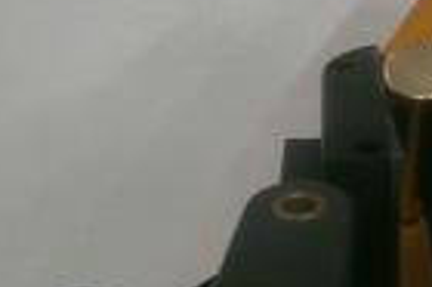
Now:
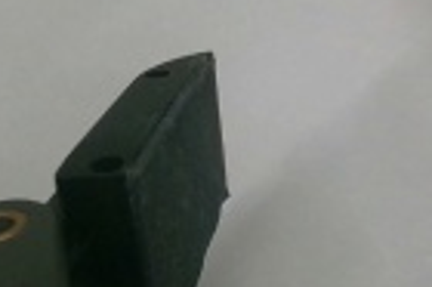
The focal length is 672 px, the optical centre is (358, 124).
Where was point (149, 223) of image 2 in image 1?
on the gripper
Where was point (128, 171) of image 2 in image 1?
on the gripper
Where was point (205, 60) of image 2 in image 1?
on the gripper
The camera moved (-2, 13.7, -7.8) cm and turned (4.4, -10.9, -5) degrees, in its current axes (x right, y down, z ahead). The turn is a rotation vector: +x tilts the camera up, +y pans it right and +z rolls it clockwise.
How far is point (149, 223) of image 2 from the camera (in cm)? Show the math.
Same point in image 1: it moves with the camera, so can't triangulate
Estimated depth ≈ 7.5 cm
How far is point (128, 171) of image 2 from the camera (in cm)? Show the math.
Same point in image 1: it moves with the camera, so can't triangulate
Estimated depth ≈ 7.2 cm
